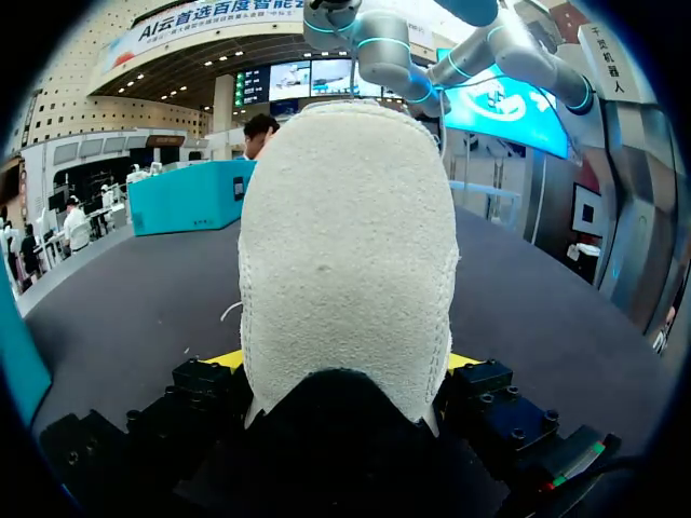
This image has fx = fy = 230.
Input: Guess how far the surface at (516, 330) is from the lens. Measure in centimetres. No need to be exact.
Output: around 15 cm
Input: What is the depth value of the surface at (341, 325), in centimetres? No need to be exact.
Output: around 6 cm
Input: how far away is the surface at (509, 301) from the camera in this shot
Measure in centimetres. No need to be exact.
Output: around 19 cm
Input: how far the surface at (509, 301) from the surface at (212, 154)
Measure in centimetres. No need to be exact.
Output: around 776 cm
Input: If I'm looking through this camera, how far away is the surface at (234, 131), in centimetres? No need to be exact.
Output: around 532 cm
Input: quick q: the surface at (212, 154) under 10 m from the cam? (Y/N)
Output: Y
